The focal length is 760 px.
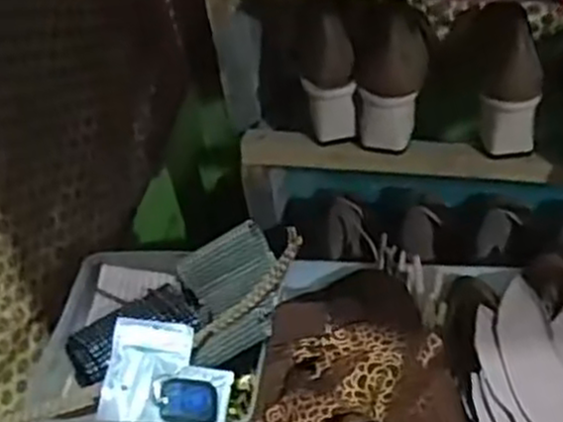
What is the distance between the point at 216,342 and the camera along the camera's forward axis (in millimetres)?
689

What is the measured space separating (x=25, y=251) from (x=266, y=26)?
346 mm

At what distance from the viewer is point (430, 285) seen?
73.4 centimetres

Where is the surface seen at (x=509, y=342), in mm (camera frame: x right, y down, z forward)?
(194, 112, 641)

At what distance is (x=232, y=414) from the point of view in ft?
2.150

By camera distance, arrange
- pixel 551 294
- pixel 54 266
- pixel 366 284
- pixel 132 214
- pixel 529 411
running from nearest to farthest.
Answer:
1. pixel 529 411
2. pixel 551 294
3. pixel 366 284
4. pixel 54 266
5. pixel 132 214

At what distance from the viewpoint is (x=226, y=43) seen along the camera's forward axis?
77.9 centimetres

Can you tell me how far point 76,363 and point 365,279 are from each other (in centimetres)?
28.7

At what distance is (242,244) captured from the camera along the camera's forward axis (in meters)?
0.724

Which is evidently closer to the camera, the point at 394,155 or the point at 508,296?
the point at 508,296

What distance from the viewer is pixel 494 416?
61.6 cm

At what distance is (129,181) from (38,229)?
207 millimetres

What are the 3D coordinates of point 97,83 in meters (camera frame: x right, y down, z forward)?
(-0.214, -0.148, 0.884)

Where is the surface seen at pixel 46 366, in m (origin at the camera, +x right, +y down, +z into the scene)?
(-0.225, 0.148, 0.729)

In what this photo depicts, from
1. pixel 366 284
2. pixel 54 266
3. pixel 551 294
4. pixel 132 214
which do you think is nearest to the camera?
pixel 551 294

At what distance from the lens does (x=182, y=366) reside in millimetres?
671

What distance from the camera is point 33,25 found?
0.762 metres

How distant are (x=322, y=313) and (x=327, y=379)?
0.062m

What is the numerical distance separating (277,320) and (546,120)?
336 millimetres

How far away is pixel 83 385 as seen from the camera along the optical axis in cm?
67.5

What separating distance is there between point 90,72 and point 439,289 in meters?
0.460

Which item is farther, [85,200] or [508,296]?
[85,200]

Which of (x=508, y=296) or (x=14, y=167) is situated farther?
(x=14, y=167)
